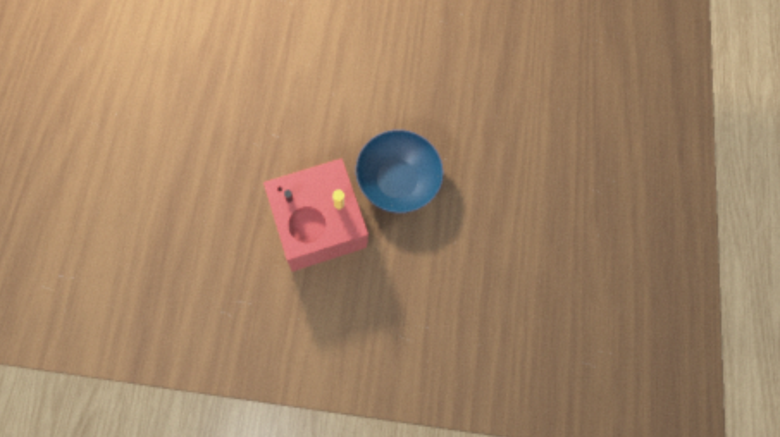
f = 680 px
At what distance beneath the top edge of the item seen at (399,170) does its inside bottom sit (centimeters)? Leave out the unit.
3.2
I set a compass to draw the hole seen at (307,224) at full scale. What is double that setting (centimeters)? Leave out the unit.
4.3
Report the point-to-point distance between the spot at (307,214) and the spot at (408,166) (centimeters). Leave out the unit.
15.4
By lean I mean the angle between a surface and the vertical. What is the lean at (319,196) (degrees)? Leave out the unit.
89
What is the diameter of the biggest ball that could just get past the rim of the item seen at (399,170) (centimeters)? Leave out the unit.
10.3
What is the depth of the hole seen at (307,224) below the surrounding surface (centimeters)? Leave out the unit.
1.3
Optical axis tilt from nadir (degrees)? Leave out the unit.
16
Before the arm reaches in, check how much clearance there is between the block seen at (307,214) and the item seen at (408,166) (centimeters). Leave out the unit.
1.2
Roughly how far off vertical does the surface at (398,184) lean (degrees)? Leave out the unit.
90
